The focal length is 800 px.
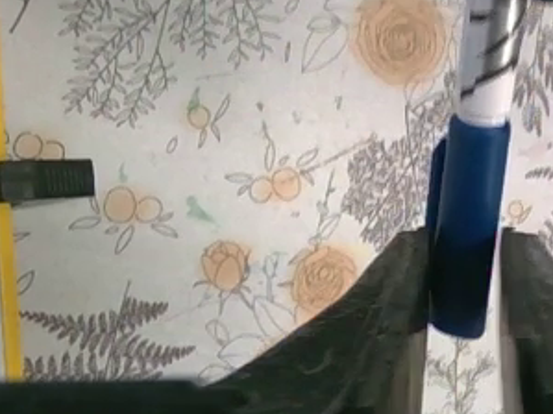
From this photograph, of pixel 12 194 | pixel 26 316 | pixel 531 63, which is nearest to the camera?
pixel 12 194

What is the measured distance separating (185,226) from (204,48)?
6.8 cm

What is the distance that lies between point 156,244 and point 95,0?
0.09 meters

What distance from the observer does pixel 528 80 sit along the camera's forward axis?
34.0cm

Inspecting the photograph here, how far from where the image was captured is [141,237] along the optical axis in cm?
31.7

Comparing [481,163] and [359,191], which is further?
[359,191]

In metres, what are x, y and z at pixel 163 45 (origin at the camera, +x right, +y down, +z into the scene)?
(-0.040, -0.061, 0.315)

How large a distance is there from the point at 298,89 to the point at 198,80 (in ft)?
0.12

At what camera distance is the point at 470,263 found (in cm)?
13.8

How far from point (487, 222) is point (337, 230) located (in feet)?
0.63

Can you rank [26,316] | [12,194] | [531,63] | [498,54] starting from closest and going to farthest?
[498,54] → [12,194] → [26,316] → [531,63]

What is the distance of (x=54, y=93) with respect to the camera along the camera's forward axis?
309mm

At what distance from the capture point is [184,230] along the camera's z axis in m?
0.32

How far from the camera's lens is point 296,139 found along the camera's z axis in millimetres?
325

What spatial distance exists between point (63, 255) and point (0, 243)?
32 mm

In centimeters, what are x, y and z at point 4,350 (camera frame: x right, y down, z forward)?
(-8.3, 4.5, 28.5)

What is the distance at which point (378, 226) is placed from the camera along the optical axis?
332 mm

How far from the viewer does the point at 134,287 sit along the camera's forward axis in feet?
1.04

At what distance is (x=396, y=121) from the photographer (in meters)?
0.33

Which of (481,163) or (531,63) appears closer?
(481,163)

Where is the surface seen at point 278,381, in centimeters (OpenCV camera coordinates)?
(0.1, 1.7, 8.0)

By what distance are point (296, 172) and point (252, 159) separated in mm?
18
